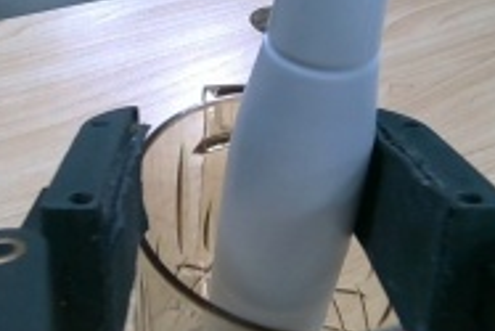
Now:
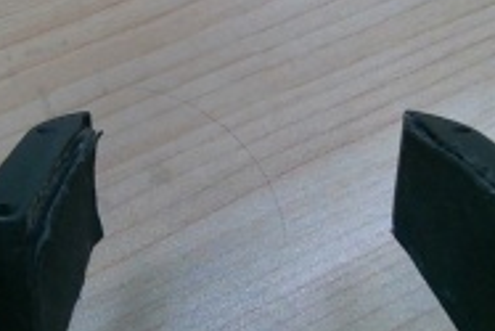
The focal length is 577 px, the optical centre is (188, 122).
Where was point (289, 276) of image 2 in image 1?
out of view
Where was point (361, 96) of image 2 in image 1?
out of view
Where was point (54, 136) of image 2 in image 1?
on the gripper
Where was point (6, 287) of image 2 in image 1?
on the gripper
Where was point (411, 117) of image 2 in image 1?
on the gripper
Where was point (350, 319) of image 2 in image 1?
out of view
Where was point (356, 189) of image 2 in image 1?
out of view
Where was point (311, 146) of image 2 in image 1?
out of view
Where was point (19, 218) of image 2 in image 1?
on the gripper
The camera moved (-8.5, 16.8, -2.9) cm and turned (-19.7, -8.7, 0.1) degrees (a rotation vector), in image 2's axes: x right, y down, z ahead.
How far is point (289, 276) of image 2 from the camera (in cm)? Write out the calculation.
Match in image 1: out of view, so can't triangulate
Estimated depth ~ 13.0 cm
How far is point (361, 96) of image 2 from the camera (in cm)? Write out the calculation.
Match in image 1: out of view, so can't triangulate
Estimated depth ~ 15.5 cm
